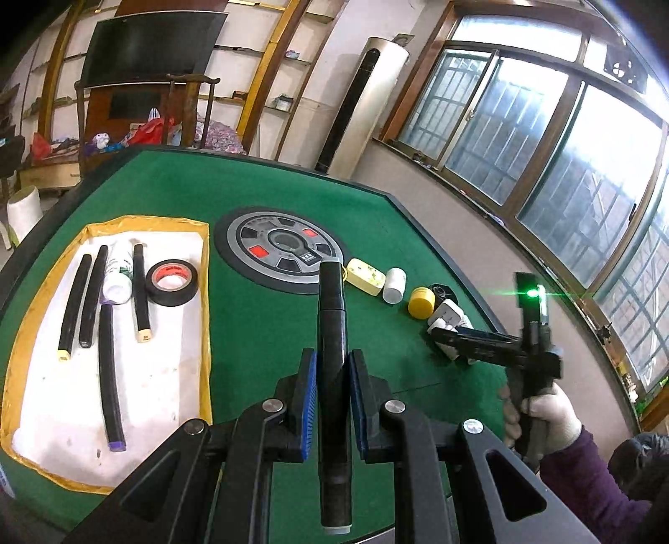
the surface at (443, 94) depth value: 59 inches.
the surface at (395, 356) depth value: 12 inches.
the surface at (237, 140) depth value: 67 inches.
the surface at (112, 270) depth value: 7 inches.
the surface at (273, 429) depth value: 3 inches.
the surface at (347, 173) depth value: 79 inches.
